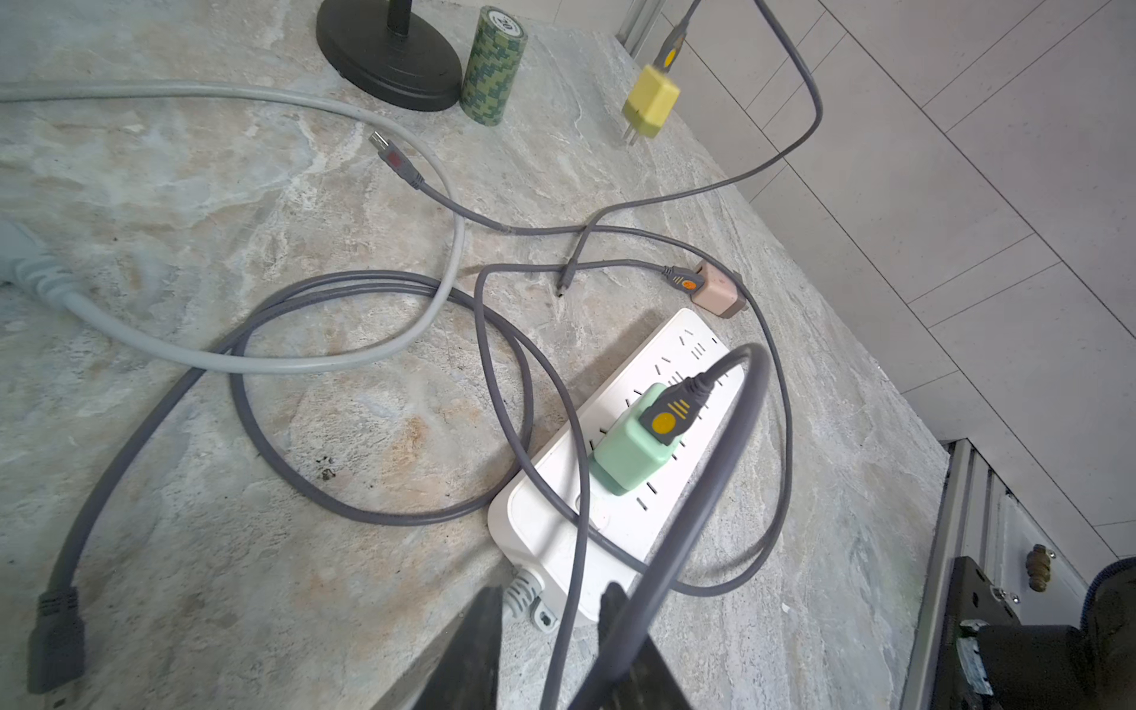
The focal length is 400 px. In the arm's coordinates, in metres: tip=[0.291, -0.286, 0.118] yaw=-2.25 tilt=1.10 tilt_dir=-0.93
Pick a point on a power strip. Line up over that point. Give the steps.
Power strip: at (534, 522)
Going straight down, the gripper lands at: (552, 597)
Error right in the image: about 0.027 m, ignoring height (the point only appears left of the landing spot because of the viewpoint)
Error up in the image: about 0.035 m
Image right, in the arm's axes = (cos(yaw), sin(yaw)) = (cos(-2.25), sin(-2.25)) = (-0.628, -0.778)
Image up, in the arm's axes = (-sin(yaw), cos(yaw)) = (0.778, -0.628)
Move = error right * image right + error up * image up = 0.027 * (-0.628, -0.778) + 0.035 * (0.778, -0.628) = (0.010, -0.043) m
Target = tip + move = (0.291, -0.286) + (0.010, -0.043) = (0.301, -0.329) m
Distance to move = sqrt(0.010^2 + (-0.043)^2) = 0.044 m
Lined up before moving (within 0.02 m)? 0.044 >= 0.02, so no
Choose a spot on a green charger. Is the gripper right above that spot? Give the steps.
Green charger: at (628, 448)
Going straight down, the gripper lands at: (552, 597)
Error right in the image: about 0.059 m
Error up in the image: about 0.062 m
Image right, in the arm's axes = (cos(yaw), sin(yaw)) = (cos(-2.25), sin(-2.25)) = (-0.628, -0.778)
Image up, in the arm's axes = (-sin(yaw), cos(yaw)) = (0.778, -0.628)
Move = error right * image right + error up * image up = 0.059 * (-0.628, -0.778) + 0.062 * (0.778, -0.628) = (0.011, -0.085) m
Target = tip + move = (0.291, -0.286) + (0.011, -0.085) = (0.302, -0.371) m
Distance to move = sqrt(0.011^2 + (-0.085)^2) = 0.086 m
Lined up (within 0.02 m)? 0.086 >= 0.02, so no
